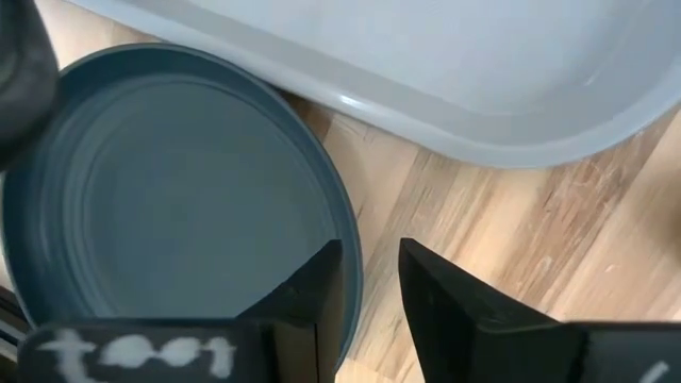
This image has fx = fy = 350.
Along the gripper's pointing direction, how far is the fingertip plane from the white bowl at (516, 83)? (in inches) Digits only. 2.2
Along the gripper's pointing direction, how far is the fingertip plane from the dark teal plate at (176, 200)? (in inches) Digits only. 2.8
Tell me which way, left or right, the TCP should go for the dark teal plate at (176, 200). left
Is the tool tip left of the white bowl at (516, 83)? yes
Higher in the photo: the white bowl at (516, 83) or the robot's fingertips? the white bowl at (516, 83)
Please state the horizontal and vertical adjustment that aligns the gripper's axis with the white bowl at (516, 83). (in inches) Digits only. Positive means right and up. (2.5, 2.0)
